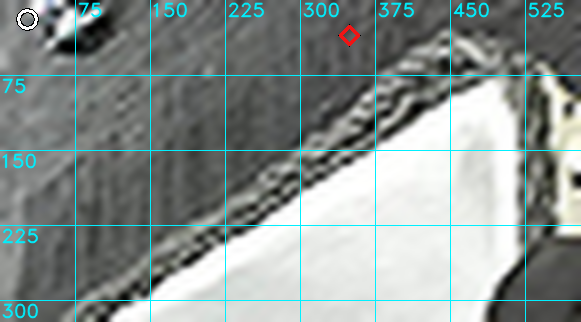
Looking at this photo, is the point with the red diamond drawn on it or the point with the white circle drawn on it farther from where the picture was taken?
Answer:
the point with the white circle drawn on it
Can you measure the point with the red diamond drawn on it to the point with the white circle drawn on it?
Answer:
about 756 mm
